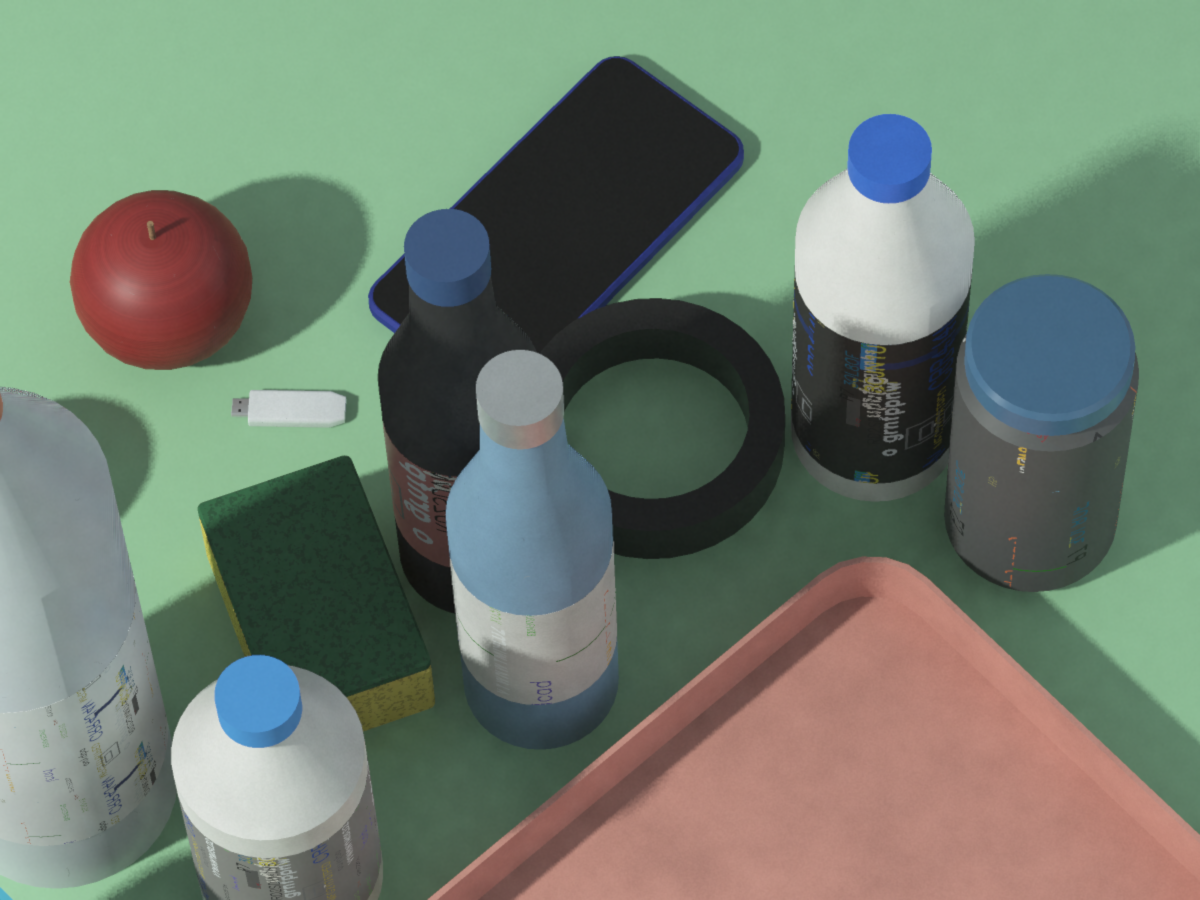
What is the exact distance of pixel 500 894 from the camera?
1.854m

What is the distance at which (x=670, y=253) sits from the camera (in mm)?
1989

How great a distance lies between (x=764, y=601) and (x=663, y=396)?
0.099m

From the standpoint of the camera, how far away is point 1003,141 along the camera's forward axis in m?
2.011

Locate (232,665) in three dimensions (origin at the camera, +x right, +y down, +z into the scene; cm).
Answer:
(-12.9, 7.6, 173.0)

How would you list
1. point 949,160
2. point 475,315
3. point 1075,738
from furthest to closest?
point 949,160
point 1075,738
point 475,315

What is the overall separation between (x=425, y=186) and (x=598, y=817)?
0.292 meters

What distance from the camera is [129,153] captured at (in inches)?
79.43

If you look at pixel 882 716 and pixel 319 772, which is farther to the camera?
pixel 882 716

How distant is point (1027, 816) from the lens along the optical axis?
1864mm

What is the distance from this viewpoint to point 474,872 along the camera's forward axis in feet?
6.004

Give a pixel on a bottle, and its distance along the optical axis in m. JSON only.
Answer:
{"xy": [879, 316], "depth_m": 1.806}

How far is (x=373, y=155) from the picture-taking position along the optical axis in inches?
79.31

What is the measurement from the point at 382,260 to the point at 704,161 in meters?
0.137

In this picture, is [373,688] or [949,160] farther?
[949,160]

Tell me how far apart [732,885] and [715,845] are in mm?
18

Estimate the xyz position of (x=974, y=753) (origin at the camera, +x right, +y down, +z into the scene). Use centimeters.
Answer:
(14.3, 11.6, 187.7)

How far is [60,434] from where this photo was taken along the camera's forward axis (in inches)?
65.44
